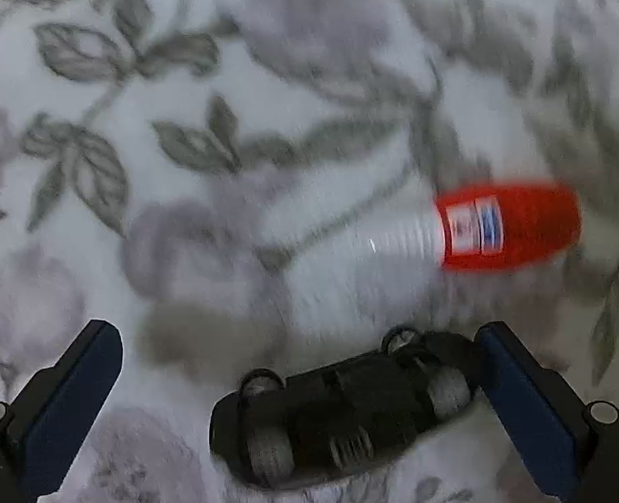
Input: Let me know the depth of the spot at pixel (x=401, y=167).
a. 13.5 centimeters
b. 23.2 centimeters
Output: a
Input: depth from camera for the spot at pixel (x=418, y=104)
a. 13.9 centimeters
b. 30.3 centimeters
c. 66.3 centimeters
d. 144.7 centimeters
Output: a
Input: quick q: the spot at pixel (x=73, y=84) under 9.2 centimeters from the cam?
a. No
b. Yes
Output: a
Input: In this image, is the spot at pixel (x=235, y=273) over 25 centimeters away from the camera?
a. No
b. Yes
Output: a
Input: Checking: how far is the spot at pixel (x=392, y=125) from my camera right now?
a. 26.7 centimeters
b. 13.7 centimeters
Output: b
